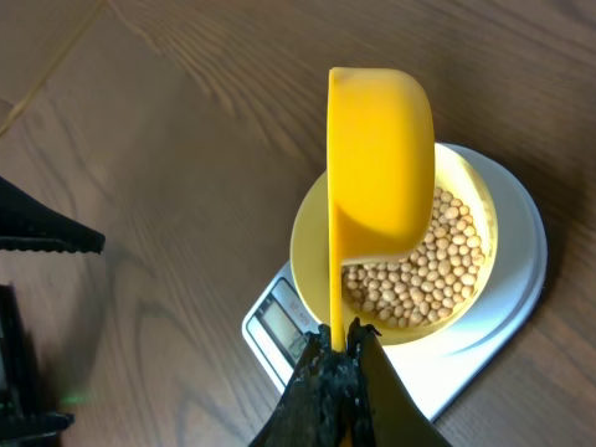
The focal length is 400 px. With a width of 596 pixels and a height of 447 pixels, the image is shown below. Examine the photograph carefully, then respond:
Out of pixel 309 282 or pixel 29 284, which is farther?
pixel 29 284

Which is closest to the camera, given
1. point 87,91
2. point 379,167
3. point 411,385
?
point 379,167

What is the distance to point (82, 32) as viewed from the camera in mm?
764

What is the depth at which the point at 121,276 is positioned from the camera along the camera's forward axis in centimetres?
46.6

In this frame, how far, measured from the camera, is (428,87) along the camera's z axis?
330mm

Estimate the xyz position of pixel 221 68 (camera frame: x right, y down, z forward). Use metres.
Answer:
(-0.092, -0.188, 0.496)

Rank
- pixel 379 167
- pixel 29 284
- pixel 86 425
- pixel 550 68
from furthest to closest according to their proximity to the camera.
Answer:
pixel 29 284 > pixel 86 425 > pixel 550 68 > pixel 379 167

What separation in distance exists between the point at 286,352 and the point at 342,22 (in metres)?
0.327

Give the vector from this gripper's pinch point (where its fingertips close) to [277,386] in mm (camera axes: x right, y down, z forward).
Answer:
(-22, 86, 205)

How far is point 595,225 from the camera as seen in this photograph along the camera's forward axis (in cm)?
23.3

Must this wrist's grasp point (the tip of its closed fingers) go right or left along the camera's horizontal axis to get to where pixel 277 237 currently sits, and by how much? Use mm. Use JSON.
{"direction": "left", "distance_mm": 25}

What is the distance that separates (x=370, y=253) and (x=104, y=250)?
470 mm

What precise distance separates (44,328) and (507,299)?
52.4cm

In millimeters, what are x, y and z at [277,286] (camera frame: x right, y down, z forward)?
(-15, 49, 321)

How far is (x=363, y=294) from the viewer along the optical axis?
0.819 feet

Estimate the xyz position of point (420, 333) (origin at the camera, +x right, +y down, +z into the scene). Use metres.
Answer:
(0.064, 0.058, 0.207)

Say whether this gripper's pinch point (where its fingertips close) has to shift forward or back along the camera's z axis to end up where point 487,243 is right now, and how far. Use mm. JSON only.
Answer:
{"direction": "forward", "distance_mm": 107}

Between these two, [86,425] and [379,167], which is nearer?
[379,167]

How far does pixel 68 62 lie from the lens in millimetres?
751

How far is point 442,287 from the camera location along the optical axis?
227mm

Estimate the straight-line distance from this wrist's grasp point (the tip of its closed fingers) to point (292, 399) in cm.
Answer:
2.5

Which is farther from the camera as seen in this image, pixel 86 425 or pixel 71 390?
pixel 71 390

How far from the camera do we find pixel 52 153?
2.168 feet

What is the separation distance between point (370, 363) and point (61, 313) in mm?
527

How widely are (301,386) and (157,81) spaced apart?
0.573 meters

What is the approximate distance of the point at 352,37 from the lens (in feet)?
1.300

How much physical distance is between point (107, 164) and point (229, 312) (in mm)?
317
